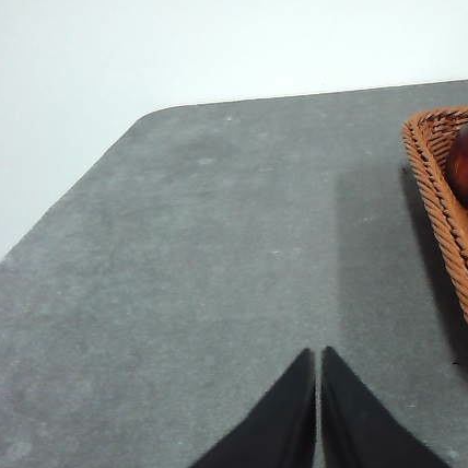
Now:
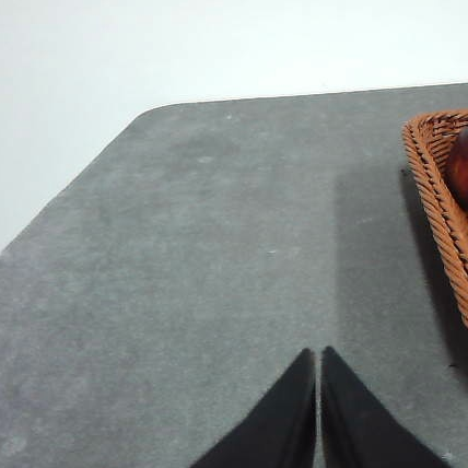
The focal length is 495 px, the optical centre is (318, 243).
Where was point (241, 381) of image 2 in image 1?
[244, 382]
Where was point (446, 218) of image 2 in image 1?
[447, 215]
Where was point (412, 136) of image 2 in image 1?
[412, 134]
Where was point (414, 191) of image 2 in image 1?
[415, 189]
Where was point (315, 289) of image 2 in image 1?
[317, 289]
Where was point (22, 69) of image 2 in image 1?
[22, 74]
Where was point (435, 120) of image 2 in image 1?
[435, 118]
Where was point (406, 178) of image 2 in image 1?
[406, 177]
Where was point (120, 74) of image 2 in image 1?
[120, 78]
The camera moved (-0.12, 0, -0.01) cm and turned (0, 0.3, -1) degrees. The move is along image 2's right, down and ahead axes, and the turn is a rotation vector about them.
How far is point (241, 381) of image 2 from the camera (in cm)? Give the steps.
Same point in image 1: (244, 382)
Lens distortion: small
Without the rotation = (244, 382) rotated by (0, -0.3, 1) degrees = (239, 381)
Shift in x = 239 - 241 = -2 px, too small to triangulate
Estimated depth ~ 27.1 cm
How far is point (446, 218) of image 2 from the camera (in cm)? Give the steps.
Same point in image 1: (447, 215)
Lens distortion: small
Without the rotation = (447, 215) rotated by (0, -0.3, 1) degrees = (445, 217)
Shift in x = 445 - 446 = -1 px, too small to triangulate
Estimated depth ~ 28.6 cm
